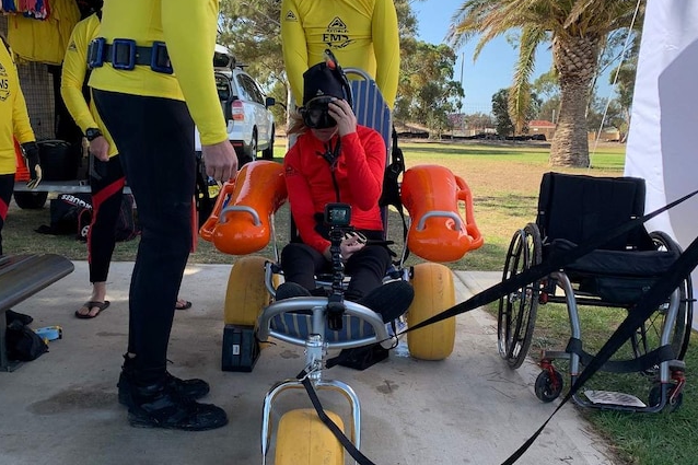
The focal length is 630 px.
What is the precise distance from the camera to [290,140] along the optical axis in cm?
388

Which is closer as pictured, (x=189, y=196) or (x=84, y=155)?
(x=189, y=196)

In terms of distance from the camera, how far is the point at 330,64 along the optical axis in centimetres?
290

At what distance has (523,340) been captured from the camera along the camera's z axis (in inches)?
132

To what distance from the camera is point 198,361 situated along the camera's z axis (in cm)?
341

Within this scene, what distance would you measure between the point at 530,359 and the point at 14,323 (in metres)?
2.91

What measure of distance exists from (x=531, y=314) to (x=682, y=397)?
0.78 m

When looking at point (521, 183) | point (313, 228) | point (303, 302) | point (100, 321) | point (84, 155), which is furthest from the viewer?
point (521, 183)

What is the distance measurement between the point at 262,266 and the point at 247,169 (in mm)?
563

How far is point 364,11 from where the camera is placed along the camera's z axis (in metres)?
3.97

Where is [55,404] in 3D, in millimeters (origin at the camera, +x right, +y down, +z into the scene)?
(-1343, 787, 2787)

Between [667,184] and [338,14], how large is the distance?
2.86 meters

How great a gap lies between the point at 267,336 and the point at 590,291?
5.69ft

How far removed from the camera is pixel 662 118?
5.02 m

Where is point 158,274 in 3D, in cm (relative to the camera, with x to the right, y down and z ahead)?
(-77, 17, 249)

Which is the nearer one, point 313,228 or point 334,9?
point 313,228

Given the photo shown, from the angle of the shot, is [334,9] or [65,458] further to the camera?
[334,9]

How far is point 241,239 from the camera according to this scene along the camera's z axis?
3051 mm

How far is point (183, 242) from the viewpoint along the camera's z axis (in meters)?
2.52

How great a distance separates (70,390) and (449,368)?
1.98 metres

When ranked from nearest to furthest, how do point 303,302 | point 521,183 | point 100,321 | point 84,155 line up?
point 303,302, point 100,321, point 84,155, point 521,183

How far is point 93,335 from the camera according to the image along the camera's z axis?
3675mm

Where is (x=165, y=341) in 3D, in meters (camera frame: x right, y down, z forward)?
(-0.76, 0.46, 2.57)
